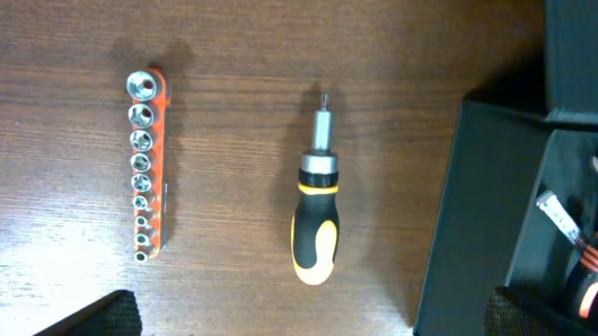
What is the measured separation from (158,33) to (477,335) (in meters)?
0.243

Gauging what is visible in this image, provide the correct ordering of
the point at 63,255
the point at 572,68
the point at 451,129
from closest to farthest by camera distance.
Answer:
1. the point at 572,68
2. the point at 451,129
3. the point at 63,255

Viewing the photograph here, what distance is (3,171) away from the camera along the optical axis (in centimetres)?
23.8

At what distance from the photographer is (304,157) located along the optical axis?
21.7cm

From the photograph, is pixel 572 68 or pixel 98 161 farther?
pixel 98 161

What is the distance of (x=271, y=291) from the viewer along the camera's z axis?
265 mm

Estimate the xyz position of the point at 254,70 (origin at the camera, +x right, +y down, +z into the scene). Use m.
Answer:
(-0.026, -0.057, 0.218)

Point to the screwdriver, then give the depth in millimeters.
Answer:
(316,219), 217 millimeters

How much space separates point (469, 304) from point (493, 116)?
10.6 centimetres

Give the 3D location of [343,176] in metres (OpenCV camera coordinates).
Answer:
(0.029, 0.006, 0.238)

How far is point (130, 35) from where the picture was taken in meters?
0.213

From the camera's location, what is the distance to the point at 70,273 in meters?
0.261

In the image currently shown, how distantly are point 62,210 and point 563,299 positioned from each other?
358 millimetres

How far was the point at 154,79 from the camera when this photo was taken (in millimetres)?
202

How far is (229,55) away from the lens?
216 millimetres

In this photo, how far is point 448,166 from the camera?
9.26 inches

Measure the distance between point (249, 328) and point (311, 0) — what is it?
231 millimetres

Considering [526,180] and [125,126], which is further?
[125,126]
